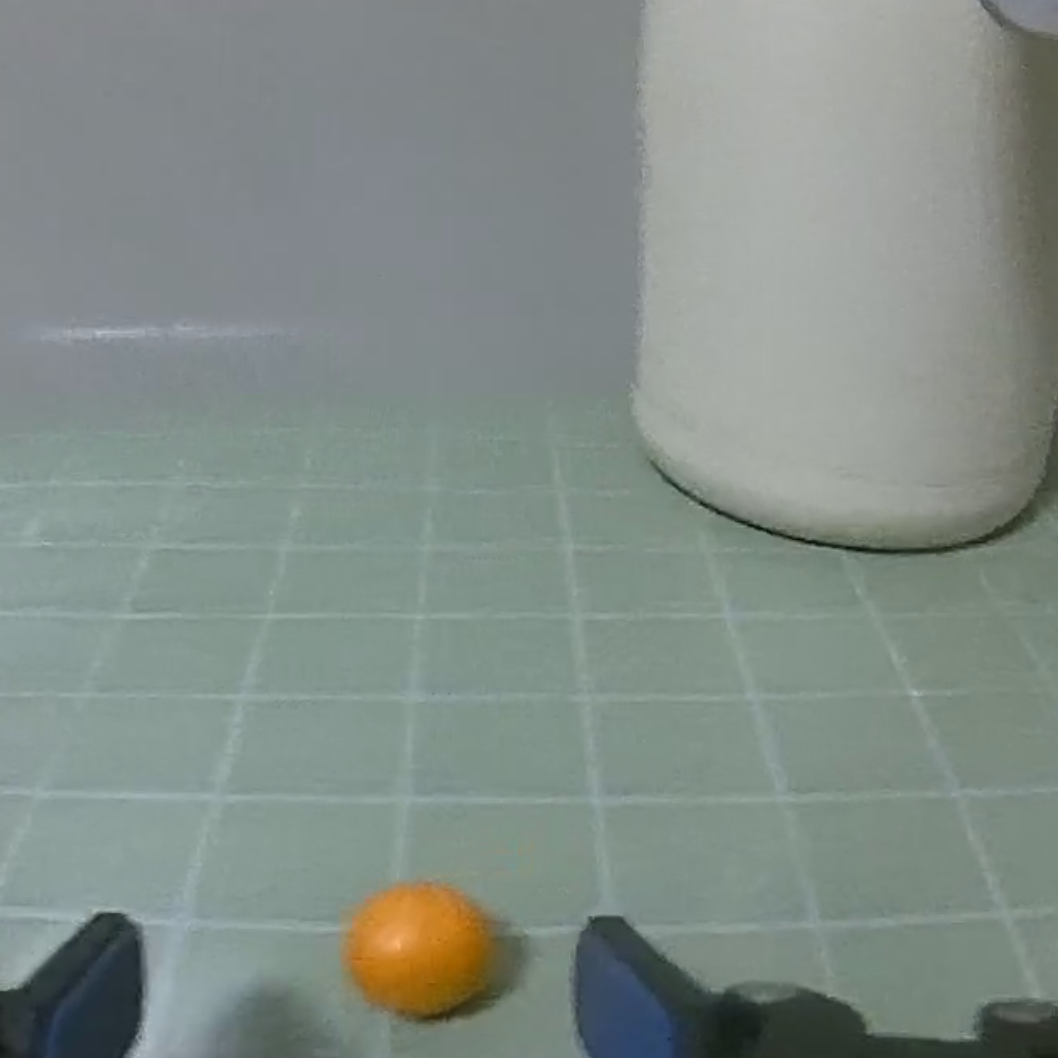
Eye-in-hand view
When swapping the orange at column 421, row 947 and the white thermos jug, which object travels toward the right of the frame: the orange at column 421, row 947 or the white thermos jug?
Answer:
the orange
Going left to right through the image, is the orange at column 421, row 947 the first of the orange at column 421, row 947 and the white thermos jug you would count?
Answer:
yes
